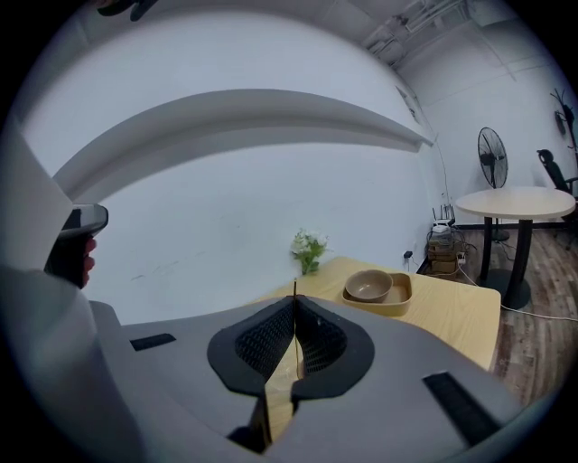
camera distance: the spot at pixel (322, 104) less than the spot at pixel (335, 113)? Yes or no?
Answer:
yes
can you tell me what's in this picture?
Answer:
a fisheye view past a grey gripper with black fingers shows a light wood table with a beige bowl in a tray-like container and a white-flowered plant, with a round white table and a standing fan off to the right.
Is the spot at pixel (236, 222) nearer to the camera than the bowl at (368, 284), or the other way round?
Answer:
The bowl at (368, 284) is closest.
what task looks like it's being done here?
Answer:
maybe handling a thin stick-like item
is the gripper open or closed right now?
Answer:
closed, or very nearly
